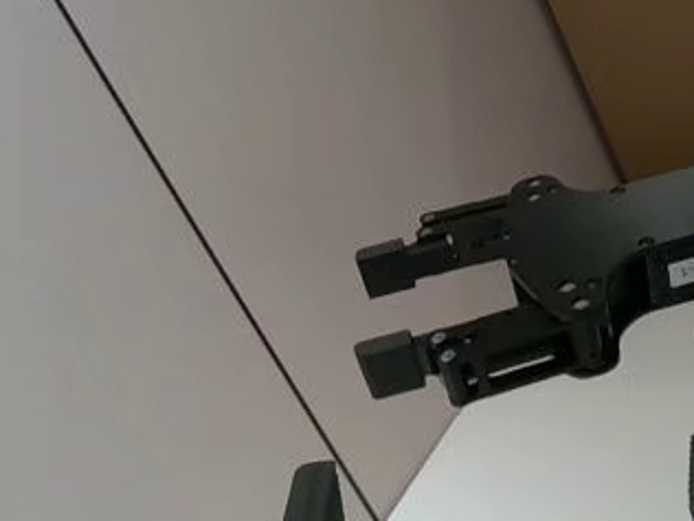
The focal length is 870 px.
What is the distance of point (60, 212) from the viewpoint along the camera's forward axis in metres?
0.51

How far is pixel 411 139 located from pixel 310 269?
184mm

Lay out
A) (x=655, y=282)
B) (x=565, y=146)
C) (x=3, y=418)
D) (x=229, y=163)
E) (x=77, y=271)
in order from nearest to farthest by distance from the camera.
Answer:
(x=655, y=282), (x=3, y=418), (x=77, y=271), (x=229, y=163), (x=565, y=146)

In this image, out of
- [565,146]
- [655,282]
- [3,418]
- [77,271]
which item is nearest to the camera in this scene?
[655,282]

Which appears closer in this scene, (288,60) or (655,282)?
(655,282)

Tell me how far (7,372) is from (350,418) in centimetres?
24.7

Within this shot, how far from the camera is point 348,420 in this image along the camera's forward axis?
63.4 centimetres

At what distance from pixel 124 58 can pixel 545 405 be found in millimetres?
395

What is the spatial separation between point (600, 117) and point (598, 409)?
0.44m

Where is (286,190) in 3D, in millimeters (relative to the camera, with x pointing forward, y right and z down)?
(634, -42, -51)

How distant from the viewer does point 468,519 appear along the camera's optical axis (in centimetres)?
58.8

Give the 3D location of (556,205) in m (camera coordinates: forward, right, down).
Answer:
(0.309, 0.077, -0.020)

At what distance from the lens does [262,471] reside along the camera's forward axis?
570 mm

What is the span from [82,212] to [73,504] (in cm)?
15.7

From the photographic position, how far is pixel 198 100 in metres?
0.59

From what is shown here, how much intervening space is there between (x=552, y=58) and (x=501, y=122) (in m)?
0.17

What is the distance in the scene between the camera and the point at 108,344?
1.673ft

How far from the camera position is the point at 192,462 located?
1.751 ft

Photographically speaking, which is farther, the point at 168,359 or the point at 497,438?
the point at 497,438

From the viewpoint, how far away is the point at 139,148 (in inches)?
21.71

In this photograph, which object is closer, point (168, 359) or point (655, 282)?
point (655, 282)

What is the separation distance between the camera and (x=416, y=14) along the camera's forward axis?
0.80 meters

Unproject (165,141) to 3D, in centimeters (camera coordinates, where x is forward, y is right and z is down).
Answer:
(56.7, -11.3, -7.6)
